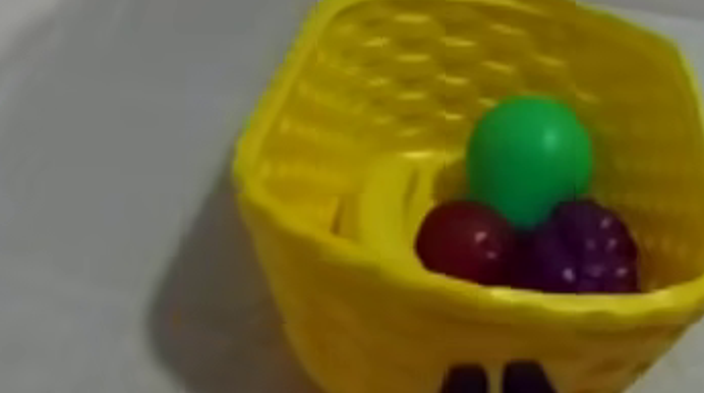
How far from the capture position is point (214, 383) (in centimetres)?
32.4

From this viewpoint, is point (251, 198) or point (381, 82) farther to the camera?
point (381, 82)

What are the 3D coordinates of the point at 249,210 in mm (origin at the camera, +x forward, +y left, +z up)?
(254, 33, -5)

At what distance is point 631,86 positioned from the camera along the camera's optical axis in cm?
37.7

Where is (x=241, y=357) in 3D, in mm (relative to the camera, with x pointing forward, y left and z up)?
(335, 49, -69)

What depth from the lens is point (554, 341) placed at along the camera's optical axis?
0.736 feet

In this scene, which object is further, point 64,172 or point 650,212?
point 64,172

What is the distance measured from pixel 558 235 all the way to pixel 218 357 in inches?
6.05

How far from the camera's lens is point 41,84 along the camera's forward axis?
0.511 m

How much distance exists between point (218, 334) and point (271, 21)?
1.003 ft

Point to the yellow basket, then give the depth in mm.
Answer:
[405, 337], 243 mm

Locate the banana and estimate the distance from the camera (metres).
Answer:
(385, 202), 0.393 metres

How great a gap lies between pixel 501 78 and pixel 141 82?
242 mm

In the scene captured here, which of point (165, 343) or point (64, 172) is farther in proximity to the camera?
point (64, 172)

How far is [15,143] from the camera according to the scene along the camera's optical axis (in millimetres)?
459

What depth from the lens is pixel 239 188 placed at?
25.5cm

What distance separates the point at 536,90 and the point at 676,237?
14.2 centimetres

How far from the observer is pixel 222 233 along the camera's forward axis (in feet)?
1.307

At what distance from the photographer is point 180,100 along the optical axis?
19.49 inches
